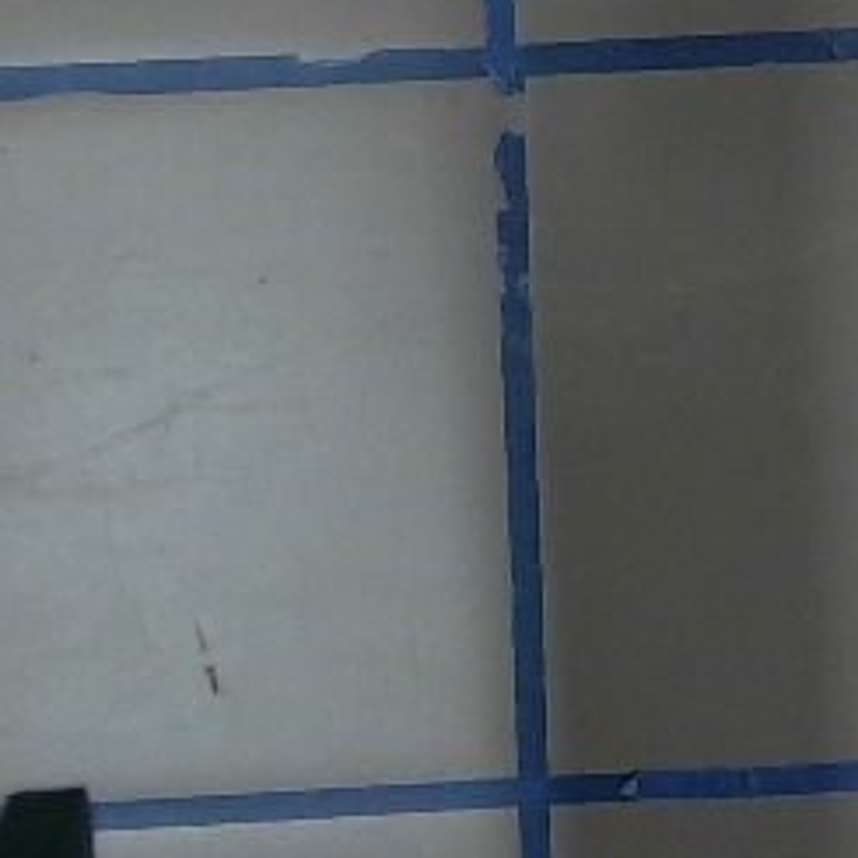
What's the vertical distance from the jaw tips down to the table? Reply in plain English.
The drop is 355 millimeters.
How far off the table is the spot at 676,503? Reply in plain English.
It's 0 millimeters up.
